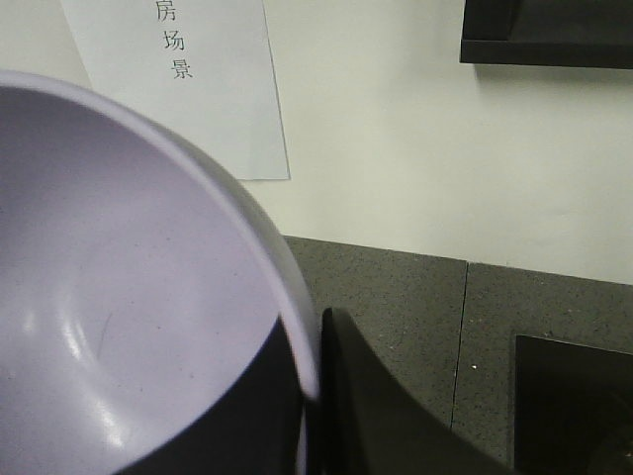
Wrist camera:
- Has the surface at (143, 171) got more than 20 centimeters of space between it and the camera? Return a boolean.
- False
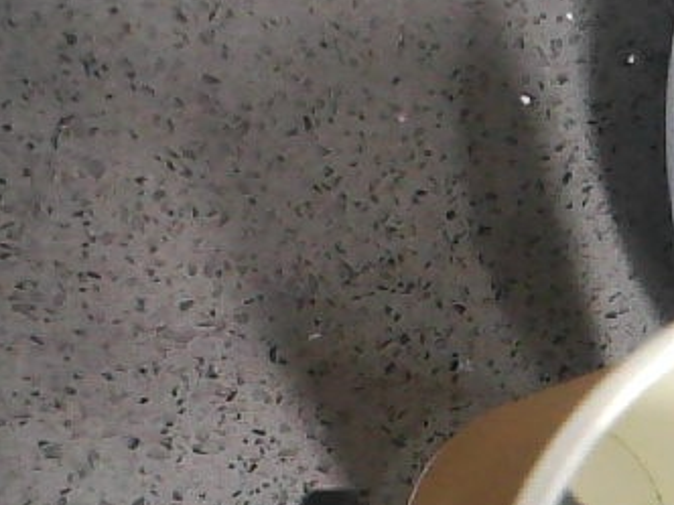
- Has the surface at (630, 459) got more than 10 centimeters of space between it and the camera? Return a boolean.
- True
